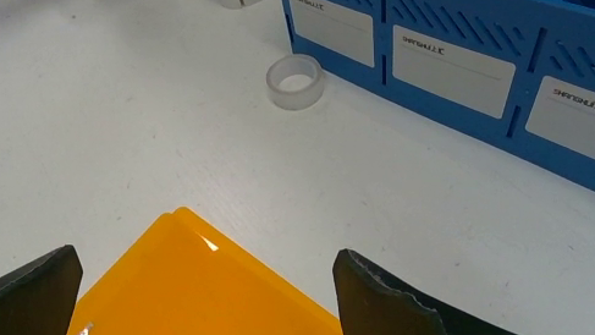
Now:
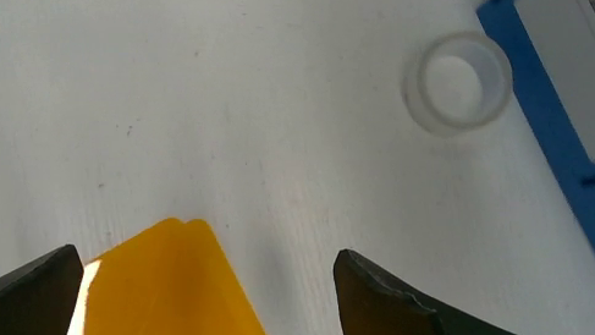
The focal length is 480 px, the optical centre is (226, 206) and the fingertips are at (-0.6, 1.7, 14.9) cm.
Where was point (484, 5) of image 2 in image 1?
[289, 44]
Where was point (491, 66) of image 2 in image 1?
[305, 64]
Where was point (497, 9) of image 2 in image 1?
[294, 39]
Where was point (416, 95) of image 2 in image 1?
[278, 98]
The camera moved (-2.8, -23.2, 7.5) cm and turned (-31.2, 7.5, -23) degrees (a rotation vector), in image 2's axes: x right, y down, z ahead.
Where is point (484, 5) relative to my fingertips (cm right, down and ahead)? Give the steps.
Match in image 1: (289, 44)
Lens distortion: small
With the camera's turn undone = (289, 44) rotated by (31.2, -7.5, 23) degrees = (387, -293)
Shift in y = -293 - 5 = -298 px
Pixels from centre = -293 - 206 = -499 px
Depth = (focal length * move down - pixels from centre * move ahead) / shift = (480 * (-23.2) - (-499) * 7.5) / (-298) = (-11136 - (-3742.5)) / (-298) = -7393.5 / (-298) = 24.8 cm
Right of the camera ≈ 13.6 cm
Down from the camera ≈ -10.5 cm
From the fingertips = (right, down, depth) - fingertips = (13.6, -10.5, 24.8) - (-0.6, 1.7, 14.9) = (14.2, -12.2, 9.9) cm
Between the fingers? no
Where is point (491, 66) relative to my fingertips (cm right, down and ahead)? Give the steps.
Match in image 1: (305, 64)
Lens distortion: small
With the camera's turn undone = (305, 64) rotated by (31.2, -7.5, 23) degrees = (390, -247)
Shift in y = -247 - 66 = -313 px
Pixels from centre = -247 - 206 = -453 px
Depth = (focal length * move down - pixels from centre * move ahead) / shift = (480 * (-23.2) - (-453) * 7.5) / (-313) = (-11136 - (-3397.5)) / (-313) = -7738.5 / (-313) = 24.7 cm
Right of the camera ≈ 13.9 cm
Down from the camera ≈ -7.3 cm
From the fingertips = (right, down, depth) - fingertips = (13.9, -7.3, 24.7) - (-0.6, 1.7, 14.9) = (14.5, -9.0, 9.8) cm
Between the fingers? no
